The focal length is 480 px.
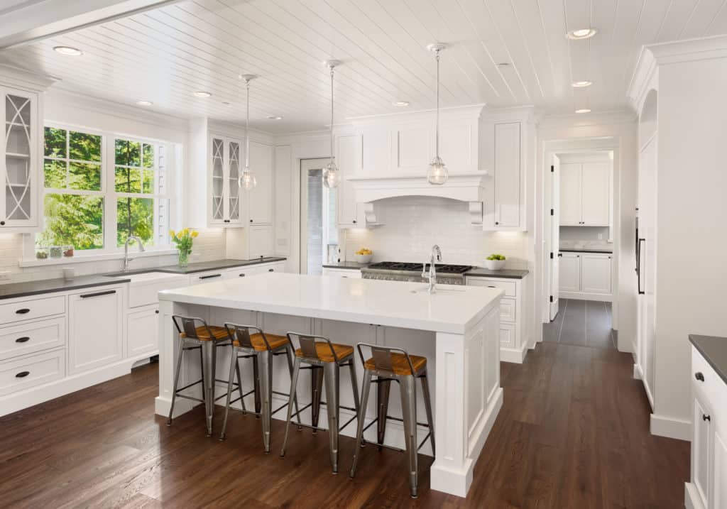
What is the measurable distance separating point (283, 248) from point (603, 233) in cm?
601

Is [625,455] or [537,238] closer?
[625,455]

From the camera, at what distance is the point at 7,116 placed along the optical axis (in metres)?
3.99

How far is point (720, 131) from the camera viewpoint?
323 cm

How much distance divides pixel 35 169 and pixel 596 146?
5.94m

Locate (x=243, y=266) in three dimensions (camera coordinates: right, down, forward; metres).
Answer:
(-1.55, 0.16, 6.21)

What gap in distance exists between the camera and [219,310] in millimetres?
3854

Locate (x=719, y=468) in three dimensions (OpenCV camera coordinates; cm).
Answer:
(141, 85, 190)

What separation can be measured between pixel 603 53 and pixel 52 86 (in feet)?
15.7

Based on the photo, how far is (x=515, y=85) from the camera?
443 centimetres

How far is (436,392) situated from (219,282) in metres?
2.28

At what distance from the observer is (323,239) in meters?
7.06

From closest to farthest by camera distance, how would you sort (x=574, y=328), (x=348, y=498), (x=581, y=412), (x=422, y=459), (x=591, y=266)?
(x=348, y=498) → (x=422, y=459) → (x=581, y=412) → (x=574, y=328) → (x=591, y=266)

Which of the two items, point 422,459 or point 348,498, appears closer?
point 348,498

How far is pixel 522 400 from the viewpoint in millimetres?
4066

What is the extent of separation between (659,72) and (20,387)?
211 inches

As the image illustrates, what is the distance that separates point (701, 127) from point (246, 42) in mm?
3204

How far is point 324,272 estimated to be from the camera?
6297mm

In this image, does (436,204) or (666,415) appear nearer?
(666,415)

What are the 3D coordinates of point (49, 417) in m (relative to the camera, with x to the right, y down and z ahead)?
(-2.40, 1.24, 3.66)

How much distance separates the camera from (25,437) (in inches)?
130

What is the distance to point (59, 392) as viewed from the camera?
4078 mm

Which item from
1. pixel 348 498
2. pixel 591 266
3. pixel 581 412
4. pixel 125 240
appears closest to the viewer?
pixel 348 498
